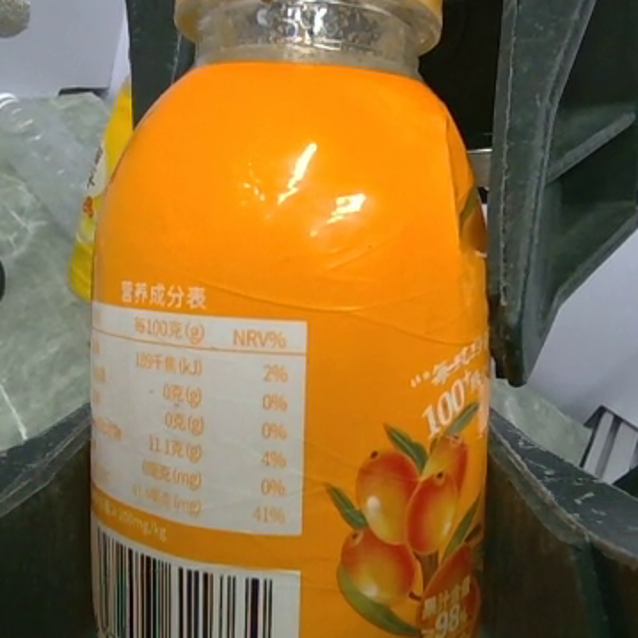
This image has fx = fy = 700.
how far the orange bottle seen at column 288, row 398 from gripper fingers It's 68 mm.
